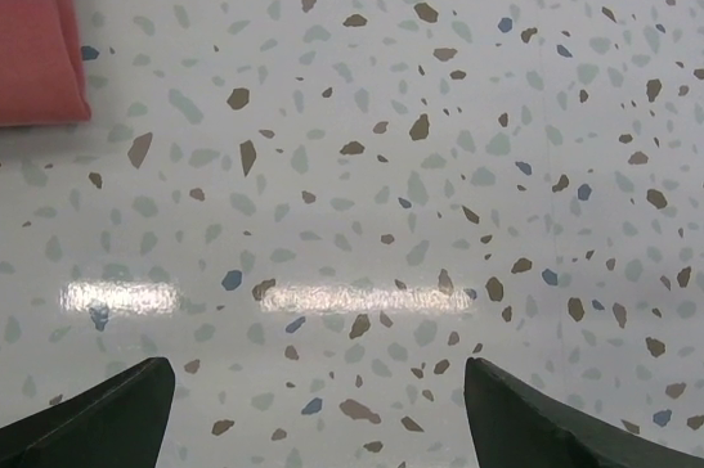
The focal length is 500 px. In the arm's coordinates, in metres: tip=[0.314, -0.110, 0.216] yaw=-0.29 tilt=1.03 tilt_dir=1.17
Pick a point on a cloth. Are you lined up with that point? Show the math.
Cloth: at (3, 53)
Spot straight below the gripper: (276, 371)
Gap right in the image ≈ -0.157 m
Gap up in the image ≈ 0.170 m
Image right, in the arm's axes = (cos(yaw), sin(yaw)) = (cos(-0.29), sin(-0.29)) = (0.958, -0.286)
Image up, in the arm's axes = (-sin(yaw), cos(yaw)) = (0.286, 0.958)
Move = gap right × image right + gap up × image up = -0.157 × (0.958, -0.286) + 0.170 × (0.286, 0.958) = (-0.102, 0.208) m
Goal = tip + move = (0.314, -0.110) + (-0.102, 0.208) = (0.212, 0.098) m
Length of the move = √((-0.102)² + 0.208²) = 0.232 m
Lined up (within 0.02 m)? 0.232 ≥ 0.02, so no
